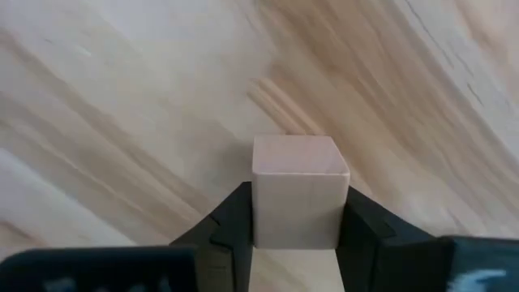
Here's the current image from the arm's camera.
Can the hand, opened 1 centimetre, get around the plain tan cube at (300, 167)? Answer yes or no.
no
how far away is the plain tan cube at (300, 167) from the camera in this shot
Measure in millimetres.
82 millimetres
